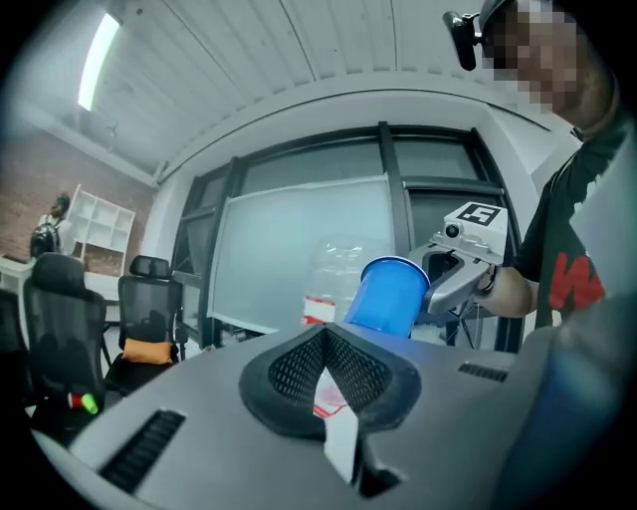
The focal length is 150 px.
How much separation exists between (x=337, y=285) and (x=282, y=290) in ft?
2.85

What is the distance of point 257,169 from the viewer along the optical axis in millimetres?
1569

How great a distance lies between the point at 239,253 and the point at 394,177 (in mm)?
1406

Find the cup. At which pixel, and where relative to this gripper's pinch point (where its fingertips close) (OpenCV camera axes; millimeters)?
(387,295), offset (45, -20, 2)

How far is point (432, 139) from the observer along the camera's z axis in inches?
40.77

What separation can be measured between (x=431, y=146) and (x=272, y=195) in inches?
61.60

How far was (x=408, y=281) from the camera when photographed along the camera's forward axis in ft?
0.38

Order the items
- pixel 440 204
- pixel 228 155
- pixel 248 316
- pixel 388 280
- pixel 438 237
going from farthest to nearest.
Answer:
pixel 228 155
pixel 248 316
pixel 440 204
pixel 438 237
pixel 388 280

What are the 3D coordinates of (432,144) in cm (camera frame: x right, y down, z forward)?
(104.2, -102.2, 104.1)

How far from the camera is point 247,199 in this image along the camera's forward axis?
4.522ft

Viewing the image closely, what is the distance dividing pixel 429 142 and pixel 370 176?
0.78 metres

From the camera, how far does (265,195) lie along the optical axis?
4.305 ft

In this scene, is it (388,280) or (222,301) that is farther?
(222,301)

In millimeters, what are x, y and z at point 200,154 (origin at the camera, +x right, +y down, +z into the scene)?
(-1531, -1250, 1397)

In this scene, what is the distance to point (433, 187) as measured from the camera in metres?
0.84

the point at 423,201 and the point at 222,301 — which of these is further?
the point at 222,301

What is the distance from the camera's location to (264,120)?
1.10m

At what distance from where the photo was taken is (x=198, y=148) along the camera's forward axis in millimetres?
1349
